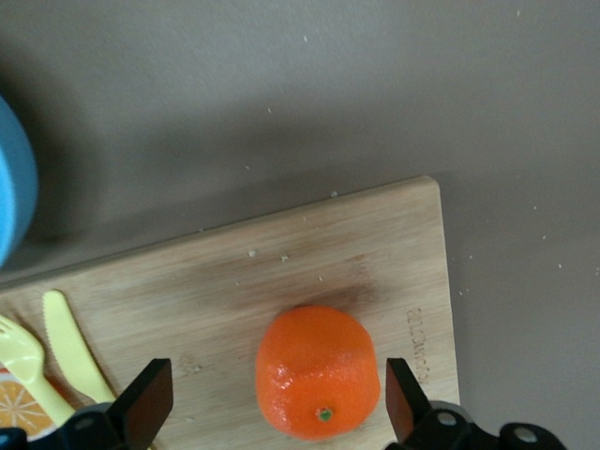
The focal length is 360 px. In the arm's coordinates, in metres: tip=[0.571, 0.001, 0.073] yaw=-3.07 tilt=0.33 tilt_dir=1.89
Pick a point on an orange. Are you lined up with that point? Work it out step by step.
Orange: pixel (317, 379)
Where the gripper would land: (277, 289)
Offset right in the picture ≈ 0.019 m
Offset up in the picture ≈ -0.019 m
Picture right, in the arm's axes = (cos(yaw), sin(yaw)) = (cos(-3.07), sin(-3.07)) = (-0.997, -0.072)
Picture up, in the arm's axes = (-sin(yaw), cos(yaw)) = (0.072, -0.997)
Move = offset right · picture right + offset up · picture up = 0.019 · (-0.997, -0.072) + (-0.019) · (0.072, -0.997) = (-0.020, 0.018) m
New position = tip + move = (0.571, 0.001) + (-0.020, 0.018) = (0.551, 0.019) m
Length of the move = √((-0.020)² + 0.018²) = 0.027 m
Lined up (within 0.02 m)? 0.027 ≥ 0.02, so no
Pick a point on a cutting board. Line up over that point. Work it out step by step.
Cutting board: pixel (194, 300)
Where the gripper would land: (277, 289)
Offset right in the picture ≈ -0.050 m
Offset up in the picture ≈ -0.003 m
Picture right, in the arm's axes = (cos(yaw), sin(yaw)) = (cos(-3.07), sin(-3.07)) = (-0.997, -0.072)
Picture up, in the arm's axes = (-sin(yaw), cos(yaw)) = (0.072, -0.997)
Move = offset right · picture right + offset up · picture up = -0.050 · (-0.997, -0.072) + (-0.003) · (0.072, -0.997) = (0.050, 0.007) m
New position = tip + move = (0.571, 0.001) + (0.050, 0.007) = (0.621, 0.008) m
Length of the move = √(0.050² + 0.007²) = 0.050 m
Already lined up (within 0.02 m)? 0.050 ≥ 0.02, so no
